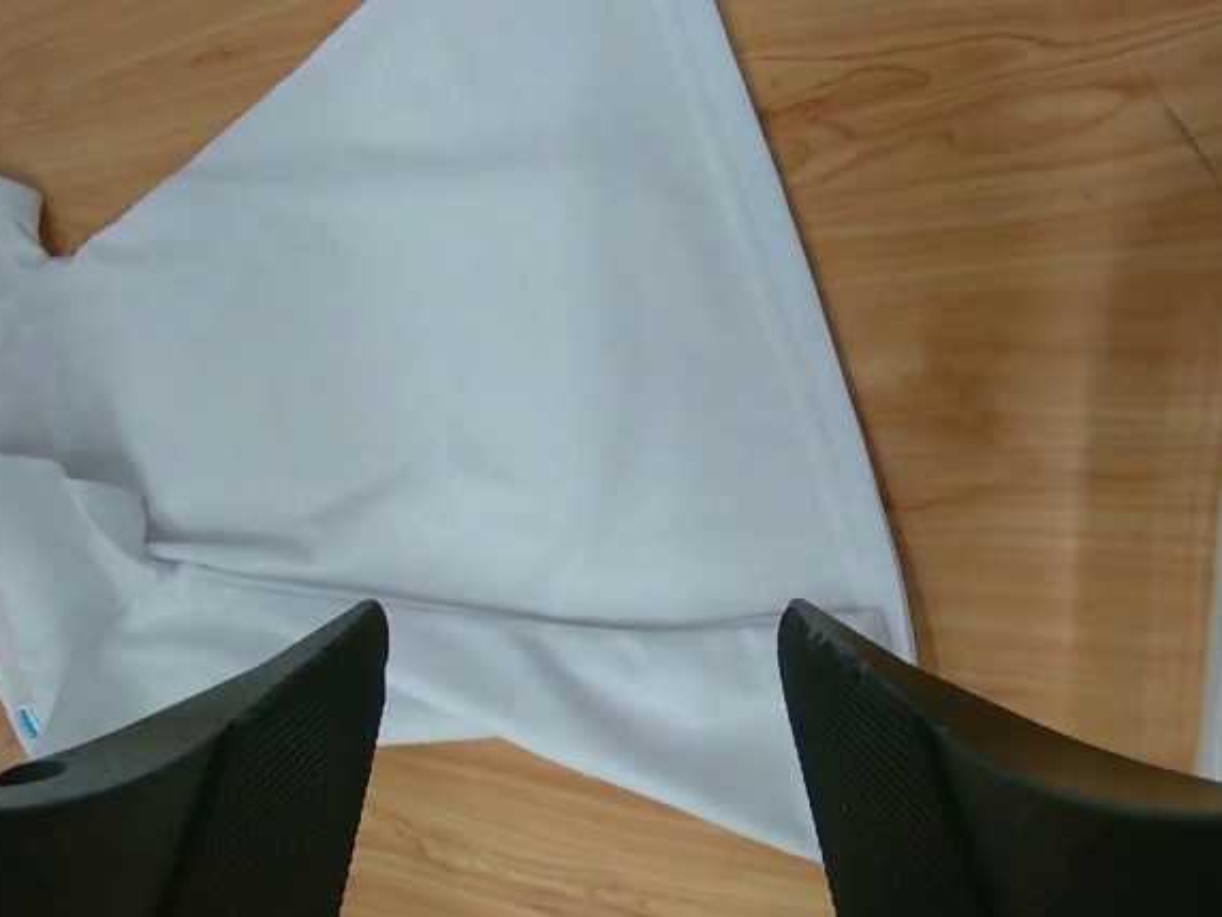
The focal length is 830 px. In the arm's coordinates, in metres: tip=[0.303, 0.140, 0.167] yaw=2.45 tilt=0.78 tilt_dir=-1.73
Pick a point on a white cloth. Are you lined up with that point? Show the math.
White cloth: at (460, 343)
Where the gripper would land, going straight down: (790, 485)
Offset right in the image ≈ -0.131 m
Offset up in the image ≈ 0.047 m
Image right, in the arm's axes = (cos(yaw), sin(yaw)) = (cos(2.45), sin(2.45)) = (-0.770, 0.638)
Image up, in the arm's axes = (-sin(yaw), cos(yaw)) = (-0.638, -0.770)
Move = offset right · image right + offset up · image up = -0.131 · (-0.770, 0.638) + 0.047 · (-0.638, -0.770) = (0.071, -0.120) m
New position = tip + move = (0.303, 0.140) + (0.071, -0.120) = (0.374, 0.020) m
Distance to move = √(0.071² + (-0.120)²) = 0.139 m
Lined up (within 0.02 m)? 0.139 ≥ 0.02, so no
